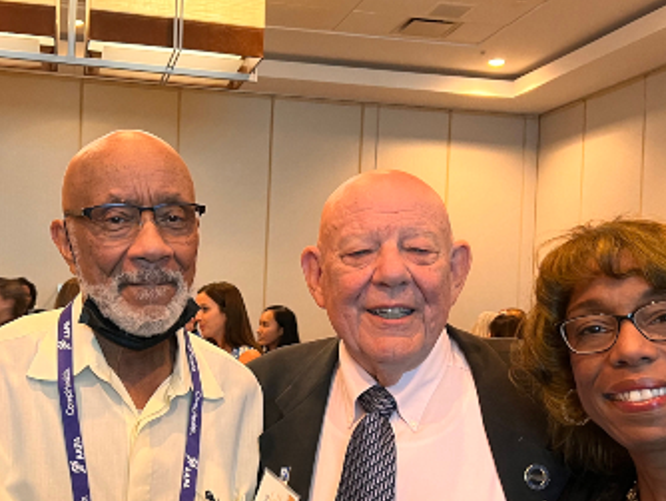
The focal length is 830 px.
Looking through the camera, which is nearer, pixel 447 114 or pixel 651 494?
pixel 651 494

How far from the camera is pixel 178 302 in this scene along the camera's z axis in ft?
6.16

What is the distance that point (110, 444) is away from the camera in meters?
1.75

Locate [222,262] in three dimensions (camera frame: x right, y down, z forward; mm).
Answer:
(-1310, 143, 9775)

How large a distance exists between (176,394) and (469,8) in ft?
21.5

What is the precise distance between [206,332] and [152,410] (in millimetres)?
4304

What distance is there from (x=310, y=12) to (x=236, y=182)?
2.77 meters

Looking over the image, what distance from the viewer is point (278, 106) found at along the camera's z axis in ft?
33.4

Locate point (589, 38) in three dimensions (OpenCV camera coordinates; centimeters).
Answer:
(248, -205, 866)

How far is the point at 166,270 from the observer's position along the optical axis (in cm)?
189

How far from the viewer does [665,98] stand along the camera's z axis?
8702 mm

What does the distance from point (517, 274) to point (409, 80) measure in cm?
291

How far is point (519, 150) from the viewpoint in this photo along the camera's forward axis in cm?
1104

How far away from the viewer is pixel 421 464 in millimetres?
1910

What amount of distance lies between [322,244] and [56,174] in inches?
311

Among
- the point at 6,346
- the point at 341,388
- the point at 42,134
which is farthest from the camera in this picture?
the point at 42,134

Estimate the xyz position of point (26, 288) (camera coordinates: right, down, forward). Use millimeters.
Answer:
(-2463, 300, 6494)

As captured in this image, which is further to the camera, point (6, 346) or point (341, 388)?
point (341, 388)

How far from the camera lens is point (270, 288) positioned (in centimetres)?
996

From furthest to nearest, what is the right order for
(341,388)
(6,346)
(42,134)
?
(42,134) → (341,388) → (6,346)

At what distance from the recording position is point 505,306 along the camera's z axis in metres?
10.9

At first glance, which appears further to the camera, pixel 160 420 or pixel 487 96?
pixel 487 96

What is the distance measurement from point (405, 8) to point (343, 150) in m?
2.85
